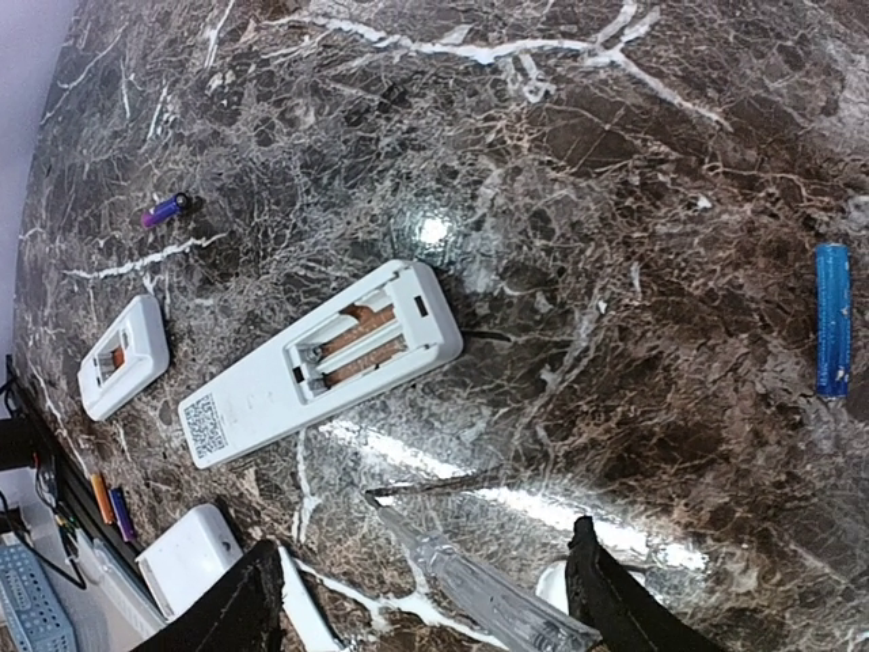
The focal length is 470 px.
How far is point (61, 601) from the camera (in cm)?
47.1
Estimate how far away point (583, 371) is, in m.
0.137
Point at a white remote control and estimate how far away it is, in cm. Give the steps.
Position in the image: (257, 387)
Edges: (293, 324), (335, 413)
Size in pixels = √((335 - 293)² + (413 - 324)²) = 98 px
True size ≈ 3.6 cm
Distance = focal length × true size / size in pixels = 470 × 3.6 / 98 = 17.3 cm
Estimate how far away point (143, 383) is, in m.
0.245
